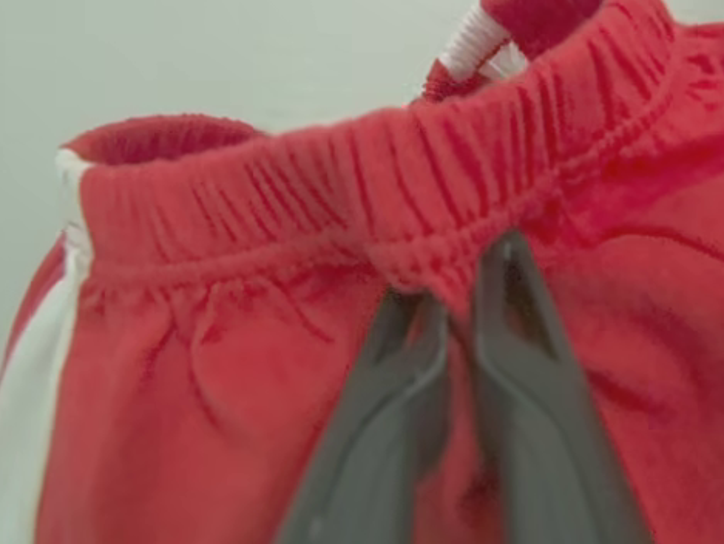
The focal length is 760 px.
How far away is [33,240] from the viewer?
52.2 centimetres

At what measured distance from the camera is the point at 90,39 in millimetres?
475

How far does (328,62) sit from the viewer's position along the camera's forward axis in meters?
0.554

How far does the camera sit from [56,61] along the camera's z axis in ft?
1.552

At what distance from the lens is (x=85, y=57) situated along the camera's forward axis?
0.479m

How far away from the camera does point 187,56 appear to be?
50.5 cm

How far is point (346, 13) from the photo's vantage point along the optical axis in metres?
0.539
